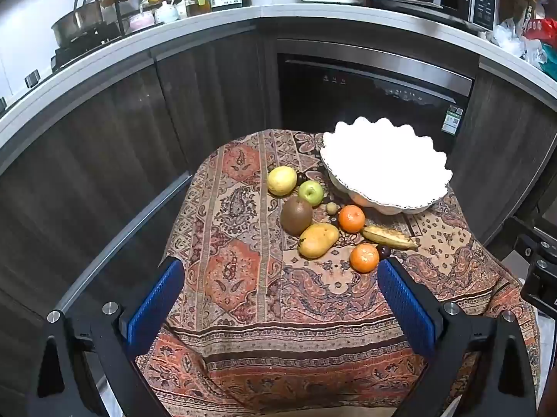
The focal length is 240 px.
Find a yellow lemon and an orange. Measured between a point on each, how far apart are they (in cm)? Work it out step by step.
Yellow lemon: pixel (282, 180), depth ≈ 44.0 cm
Orange: pixel (352, 219), depth ≈ 37.9 cm
Gap across the image ≈ 13.3 cm
Depth gap = 44.0 − 37.9 = 6.1 cm
Distance = √(gap across the image² + depth gap²) = √(13.3² + 6.1²) = 14.6 cm
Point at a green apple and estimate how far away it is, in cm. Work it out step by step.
Position in the image: (310, 193)
Edges: (301, 184), (322, 200)
Span in the image = √((322 − 301)² + (200 − 184)²) = 26 px
Physical span ≈ 4.9 cm
Distance = focal length × physical span ÷ span in the image = 240 × 4.9 ÷ 26 = 45.2 cm
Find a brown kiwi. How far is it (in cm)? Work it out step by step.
Position in the image: (296, 216)
Edges: (282, 228), (308, 202)
Span in the image = √((308 − 282)² + (228 − 202)²) = 37 px
Physical span ≈ 5.9 cm
Distance = focal length × physical span ÷ span in the image = 240 × 5.9 ÷ 37 = 38.3 cm
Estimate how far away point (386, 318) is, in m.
0.281
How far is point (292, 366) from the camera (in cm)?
24.9
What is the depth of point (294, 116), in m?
0.816
